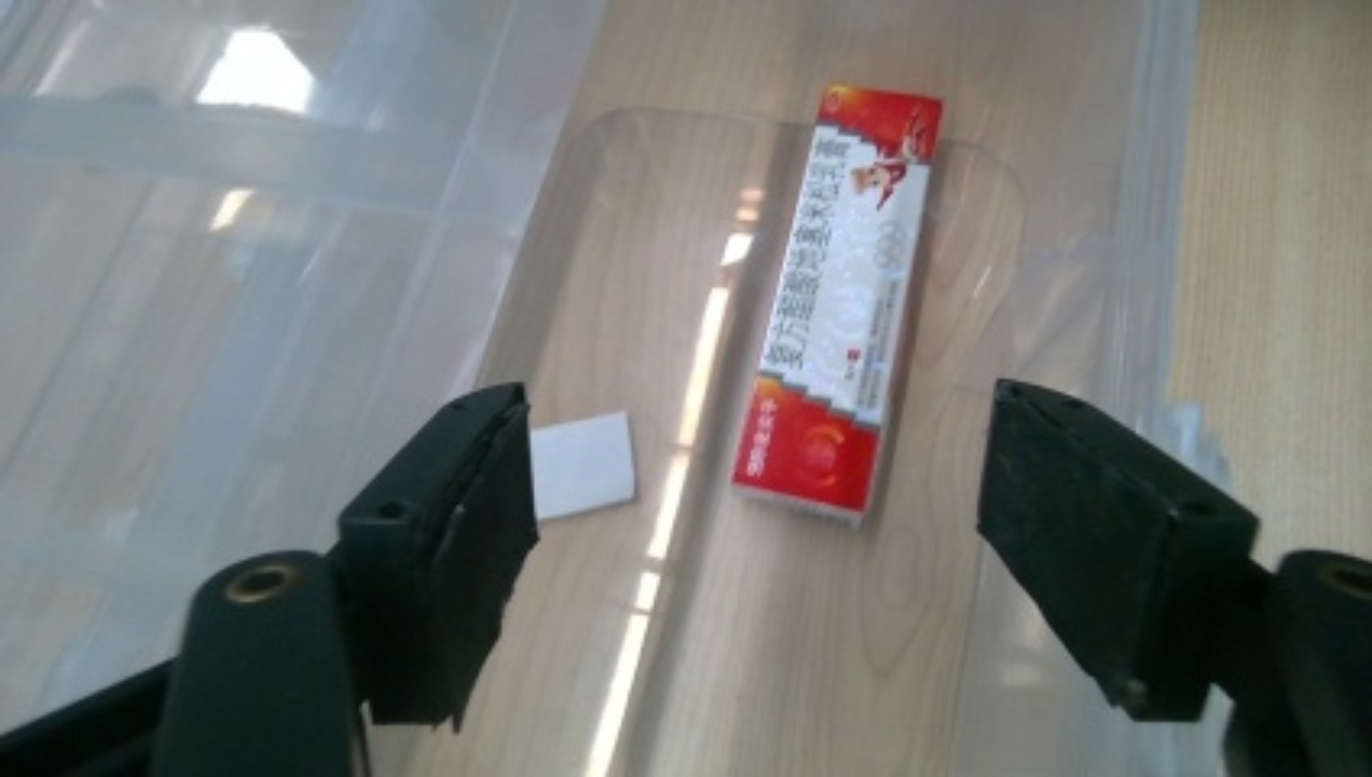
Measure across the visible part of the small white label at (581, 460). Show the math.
Real span ≈ 3.0 cm
Edge pixels: (574, 423), (591, 509)
Apparent span = √((591 - 574)² + (509 - 423)²) = 88 px
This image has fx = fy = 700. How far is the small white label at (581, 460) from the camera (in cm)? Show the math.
Depth = focal length × real span / apparent span = 700 × 3.0 / 88 = 23.9 cm
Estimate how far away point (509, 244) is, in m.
0.272
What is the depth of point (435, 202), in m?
0.285
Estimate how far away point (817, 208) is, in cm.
22.5
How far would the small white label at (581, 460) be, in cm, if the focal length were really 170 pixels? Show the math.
Depth = focal length × real span / apparent span = 170 × 3.0 / 88 = 5.8 cm
